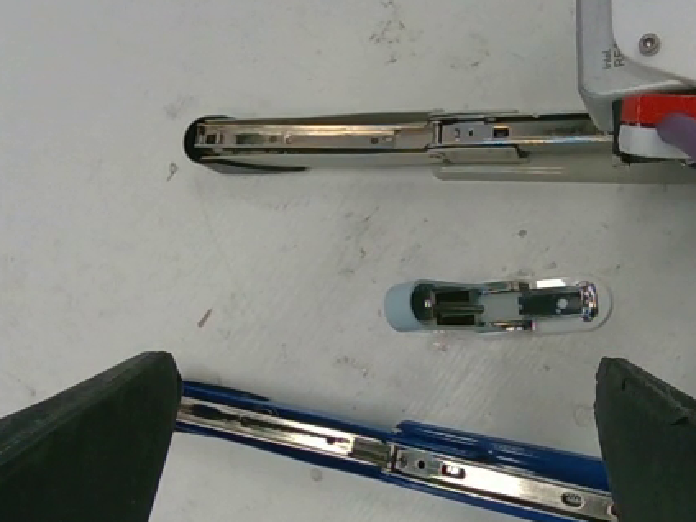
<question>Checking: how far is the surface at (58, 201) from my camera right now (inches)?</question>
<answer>Approx. 18.2 in.</answer>
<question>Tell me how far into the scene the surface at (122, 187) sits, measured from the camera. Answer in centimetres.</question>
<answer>Approx. 44.8 cm.</answer>
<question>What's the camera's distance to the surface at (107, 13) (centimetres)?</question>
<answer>Approx. 47.3 cm.</answer>
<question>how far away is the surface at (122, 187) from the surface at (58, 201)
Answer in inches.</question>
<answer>Approx. 1.9 in.</answer>
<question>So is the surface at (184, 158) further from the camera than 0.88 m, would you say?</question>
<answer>No.</answer>
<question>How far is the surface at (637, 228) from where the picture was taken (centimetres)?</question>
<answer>Approx. 33.9 cm.</answer>
